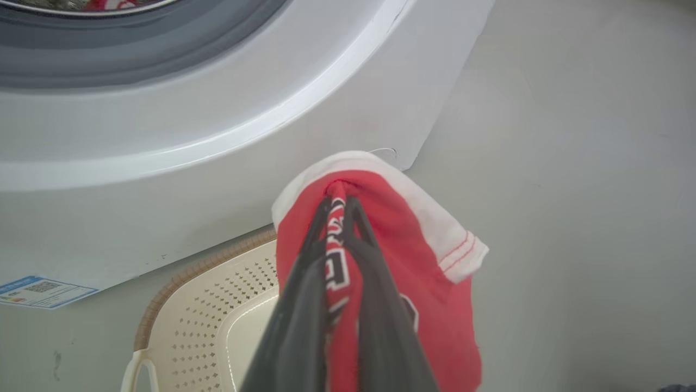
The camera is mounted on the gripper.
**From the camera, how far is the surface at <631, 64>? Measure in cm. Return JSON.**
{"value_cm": 77.5}

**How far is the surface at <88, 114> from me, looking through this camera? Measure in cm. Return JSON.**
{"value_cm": 19.2}

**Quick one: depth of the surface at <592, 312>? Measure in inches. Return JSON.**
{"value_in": 16.6}

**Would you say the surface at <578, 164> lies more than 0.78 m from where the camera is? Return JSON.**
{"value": false}

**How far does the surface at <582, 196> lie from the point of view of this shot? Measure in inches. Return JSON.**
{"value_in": 20.8}

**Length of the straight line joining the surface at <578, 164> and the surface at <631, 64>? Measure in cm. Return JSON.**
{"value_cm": 53.5}

